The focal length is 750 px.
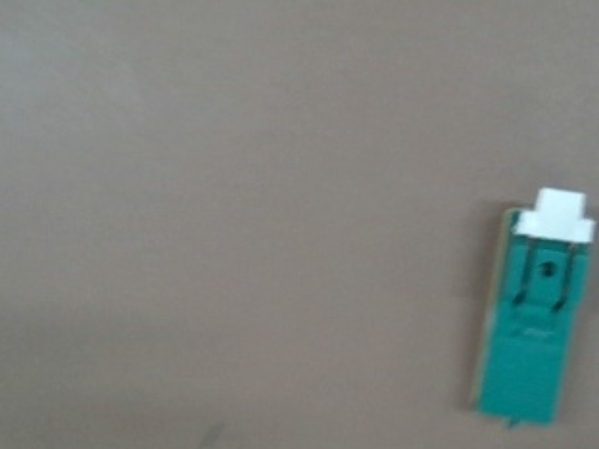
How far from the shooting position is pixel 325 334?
46.6 cm

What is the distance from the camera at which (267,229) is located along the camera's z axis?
0.469 metres

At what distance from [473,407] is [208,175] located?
0.219 meters

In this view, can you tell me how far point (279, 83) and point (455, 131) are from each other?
4.45 inches

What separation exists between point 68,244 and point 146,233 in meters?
0.054

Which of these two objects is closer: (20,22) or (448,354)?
(448,354)

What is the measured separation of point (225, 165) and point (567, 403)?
10.12 inches

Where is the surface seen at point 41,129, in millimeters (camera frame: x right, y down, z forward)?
(-167, -61, 490)

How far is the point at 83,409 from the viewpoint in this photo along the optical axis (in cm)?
49.1

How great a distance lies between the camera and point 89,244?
0.487 m

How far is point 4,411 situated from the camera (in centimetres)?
50.0

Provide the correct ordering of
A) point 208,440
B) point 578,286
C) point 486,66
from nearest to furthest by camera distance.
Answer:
point 578,286, point 486,66, point 208,440

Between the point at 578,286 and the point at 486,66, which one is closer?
the point at 578,286

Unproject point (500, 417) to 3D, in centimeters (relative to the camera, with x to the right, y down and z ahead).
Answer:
(11.6, 11.1, 42.1)

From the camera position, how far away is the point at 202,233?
47.6 cm

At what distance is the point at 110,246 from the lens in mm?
485

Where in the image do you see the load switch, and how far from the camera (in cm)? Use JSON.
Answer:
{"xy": [540, 313], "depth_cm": 41.2}

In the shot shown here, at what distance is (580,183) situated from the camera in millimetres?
440
